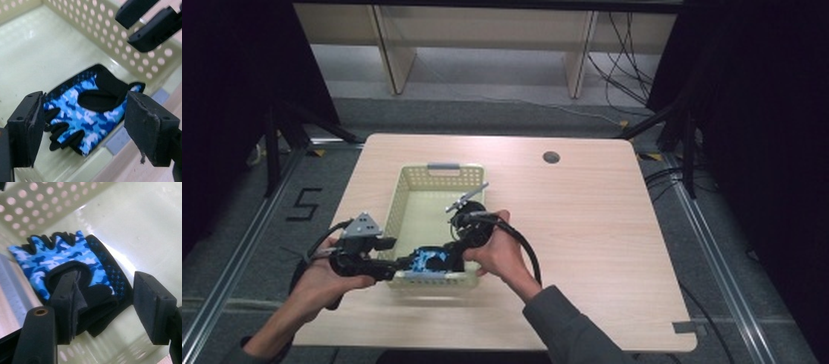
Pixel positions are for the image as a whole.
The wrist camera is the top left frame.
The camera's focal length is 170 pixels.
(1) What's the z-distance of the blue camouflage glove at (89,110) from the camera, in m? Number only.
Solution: 0.188
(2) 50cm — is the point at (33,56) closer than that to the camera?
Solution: yep
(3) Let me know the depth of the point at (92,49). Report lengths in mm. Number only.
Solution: 279
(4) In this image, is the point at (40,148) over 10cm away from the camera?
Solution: yep
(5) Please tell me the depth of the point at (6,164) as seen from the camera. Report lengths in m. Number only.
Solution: 0.049
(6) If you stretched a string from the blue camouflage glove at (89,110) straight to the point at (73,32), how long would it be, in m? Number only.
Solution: 0.165
